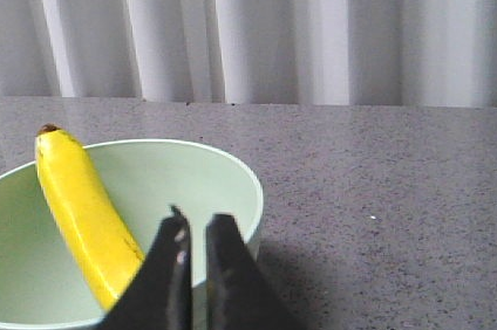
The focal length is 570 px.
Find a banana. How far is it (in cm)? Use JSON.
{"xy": [102, 243], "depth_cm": 36.8}
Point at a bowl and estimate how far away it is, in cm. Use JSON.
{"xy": [5, 284], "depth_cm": 37.1}
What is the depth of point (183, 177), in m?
0.417
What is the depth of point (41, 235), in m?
0.408
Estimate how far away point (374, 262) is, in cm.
41.7
